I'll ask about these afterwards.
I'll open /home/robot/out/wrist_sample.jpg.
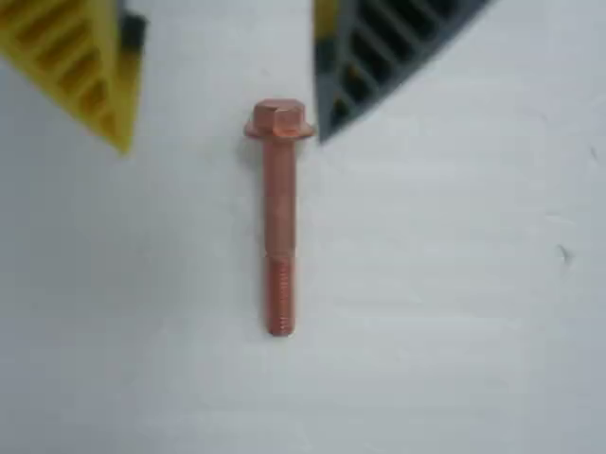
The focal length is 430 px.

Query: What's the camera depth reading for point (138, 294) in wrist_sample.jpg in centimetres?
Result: 19.1
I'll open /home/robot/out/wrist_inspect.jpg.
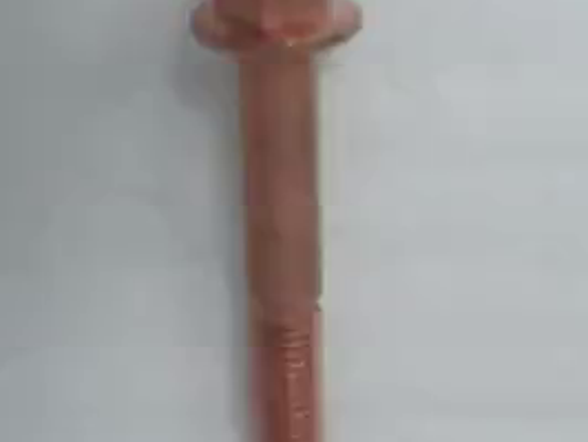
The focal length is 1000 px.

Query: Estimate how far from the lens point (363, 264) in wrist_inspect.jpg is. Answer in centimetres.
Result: 22.4
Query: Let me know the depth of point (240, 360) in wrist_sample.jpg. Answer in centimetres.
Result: 19.5
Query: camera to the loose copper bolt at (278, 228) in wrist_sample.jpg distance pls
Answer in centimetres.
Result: 17.9
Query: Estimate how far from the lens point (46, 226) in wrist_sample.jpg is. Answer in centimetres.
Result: 18.6
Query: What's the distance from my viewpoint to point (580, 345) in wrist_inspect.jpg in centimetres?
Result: 22.7
